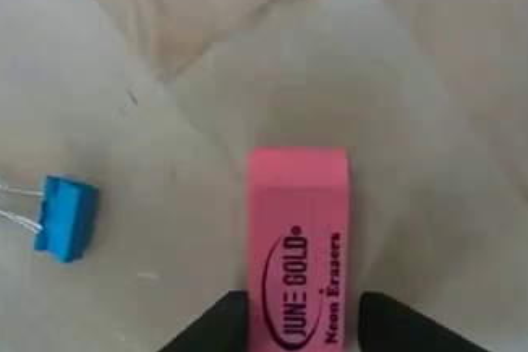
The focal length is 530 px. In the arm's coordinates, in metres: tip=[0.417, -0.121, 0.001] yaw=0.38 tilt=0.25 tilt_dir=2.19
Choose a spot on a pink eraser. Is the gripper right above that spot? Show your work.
Pink eraser: at (300, 257)
Spot straight below the gripper: (307, 314)
Gap right in the image ≈ -0.001 m
Gap up in the image ≈ 0.012 m
Image right, in the arm's axes = (cos(yaw), sin(yaw)) = (cos(0.38), sin(0.38)) = (0.929, 0.371)
Image up, in the arm's axes = (-sin(yaw), cos(yaw)) = (-0.371, 0.929)
Move = gap right × image right + gap up × image up = -0.001 × (0.929, 0.371) + 0.012 × (-0.371, 0.929) = (-0.005, 0.011) m
Goal = tip + move = (0.417, -0.121) + (-0.005, 0.011) = (0.412, -0.110) m
Length of the move = √((-0.005)² + 0.011²) = 0.012 m
Lined up (within 0.02 m)? 0.012 < 0.02, so yes
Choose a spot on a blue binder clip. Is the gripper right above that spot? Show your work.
Blue binder clip: at (44, 216)
Spot straight below the gripper: (307, 314)
Gap right in the image ≈ -0.053 m
Gap up in the image ≈ 0.021 m
Image right, in the arm's axes = (cos(yaw), sin(yaw)) = (cos(0.38), sin(0.38)) = (0.929, 0.371)
Image up, in the arm's axes = (-sin(yaw), cos(yaw)) = (-0.371, 0.929)
Move = gap right × image right + gap up × image up = -0.053 × (0.929, 0.371) + 0.021 × (-0.371, 0.929) = (-0.057, 0.000) m
Goal = tip + move = (0.417, -0.121) + (-0.057, 0.000) = (0.360, -0.121) m
Length of the move = √((-0.057)² + 0.000²) = 0.057 m
Lined up (within 0.02 m)? 0.057 ≥ 0.02, so no
